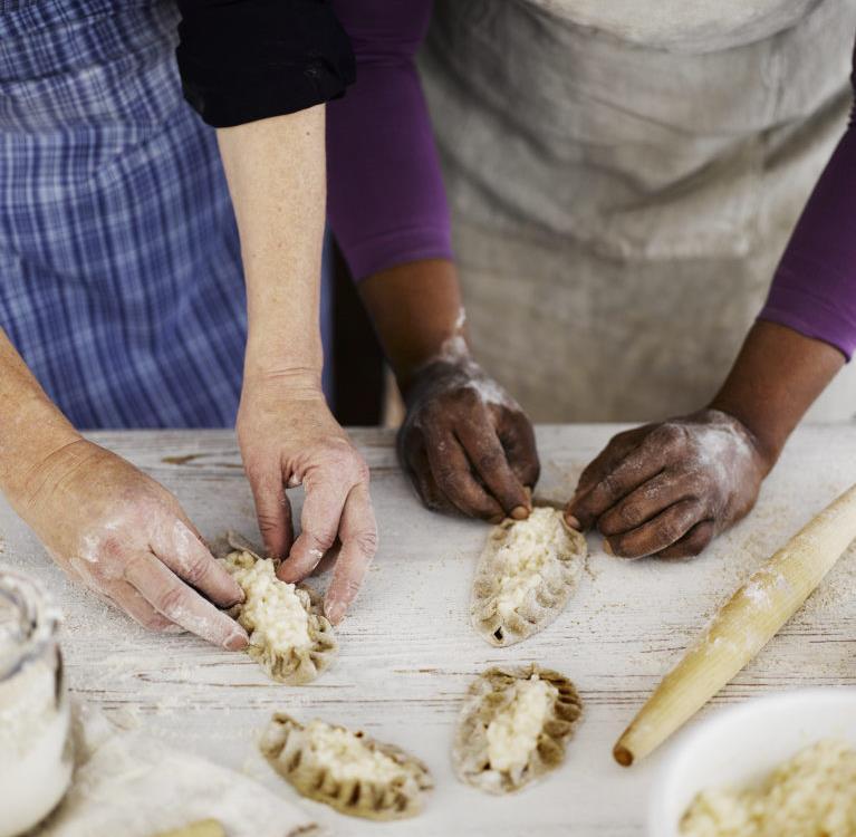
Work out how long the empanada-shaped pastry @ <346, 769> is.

3.9 in.

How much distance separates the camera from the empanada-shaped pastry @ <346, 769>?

35.6 in.

